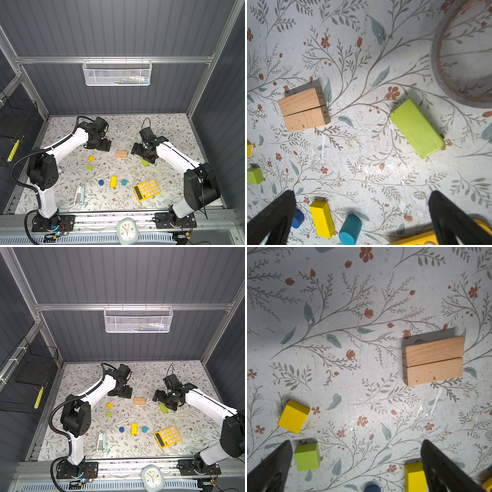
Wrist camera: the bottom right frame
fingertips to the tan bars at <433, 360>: 144 millimeters.
